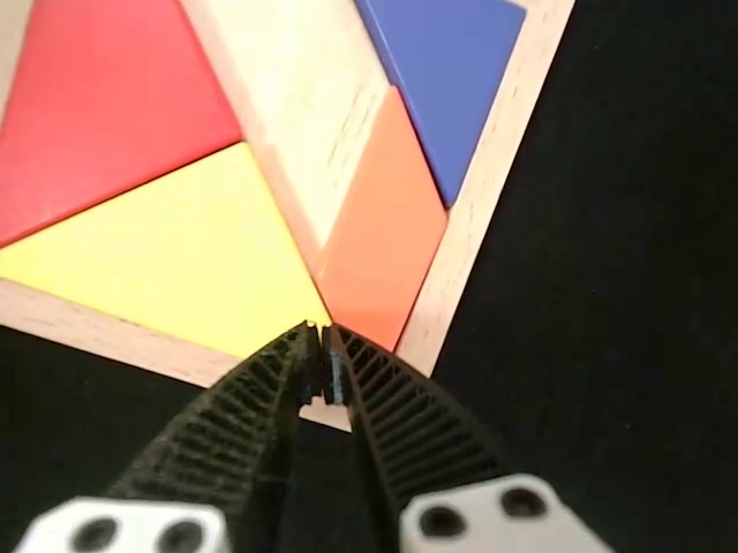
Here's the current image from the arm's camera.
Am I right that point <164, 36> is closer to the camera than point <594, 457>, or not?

Yes

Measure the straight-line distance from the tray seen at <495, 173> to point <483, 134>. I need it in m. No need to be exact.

0.01m

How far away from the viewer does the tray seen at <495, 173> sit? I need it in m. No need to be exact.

0.13m

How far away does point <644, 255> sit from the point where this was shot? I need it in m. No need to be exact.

0.14m

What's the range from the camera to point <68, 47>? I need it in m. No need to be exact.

0.12m

